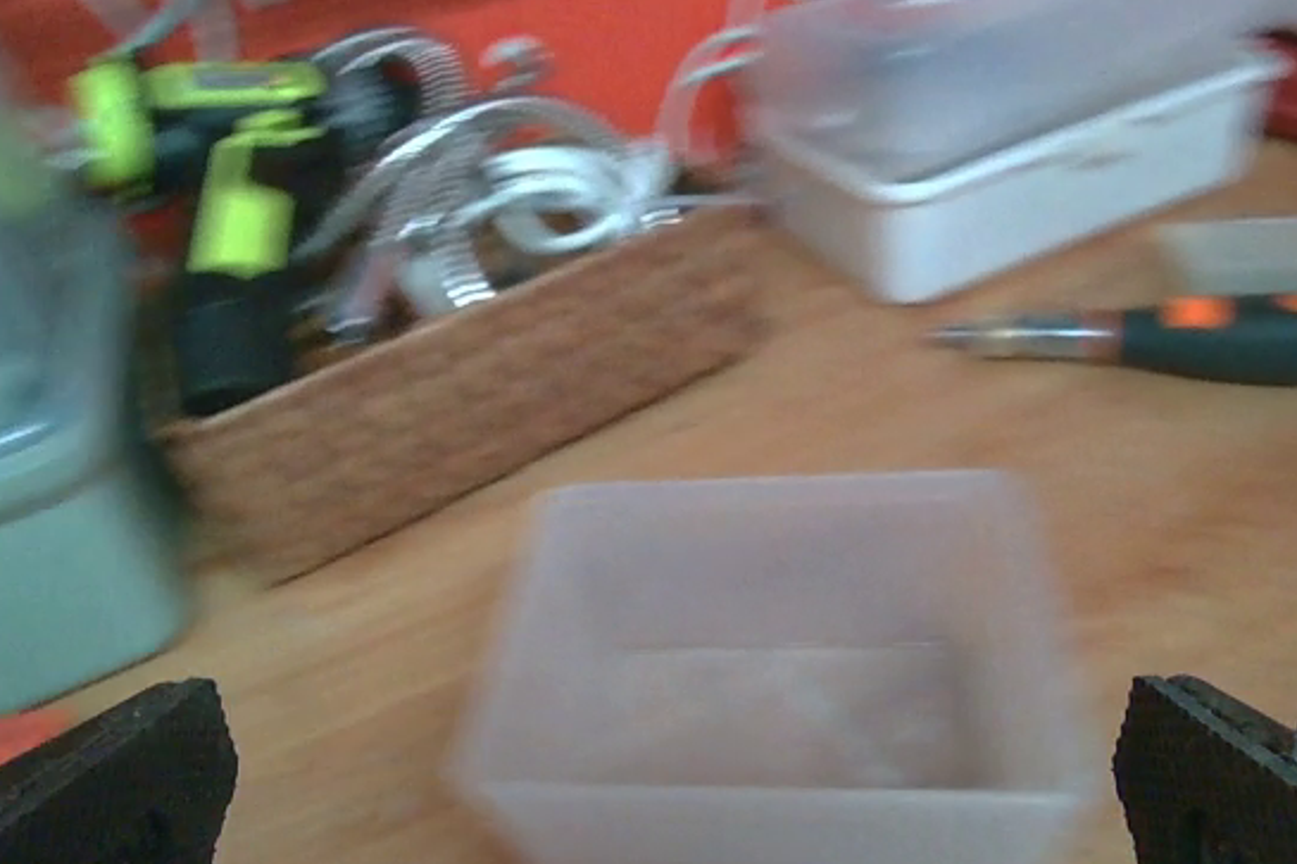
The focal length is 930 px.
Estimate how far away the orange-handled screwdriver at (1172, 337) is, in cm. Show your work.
Real size ≈ 3.1 cm
Opposite edges: (1172, 301), (1172, 372)
Size in pixels = 372 − 301 = 71 px
Depth = focal length × real size / size in pixels = 930 × 3.1 / 71 = 40.6 cm
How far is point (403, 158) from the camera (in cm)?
40.0
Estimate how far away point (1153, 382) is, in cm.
41.1
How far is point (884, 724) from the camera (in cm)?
29.3
